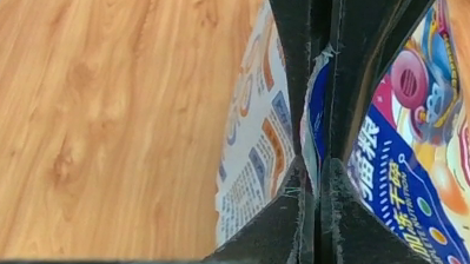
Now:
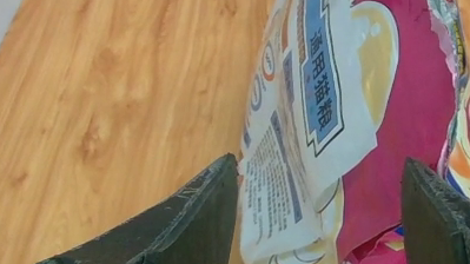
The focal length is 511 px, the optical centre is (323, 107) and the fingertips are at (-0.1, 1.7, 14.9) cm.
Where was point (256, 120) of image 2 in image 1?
[232, 154]
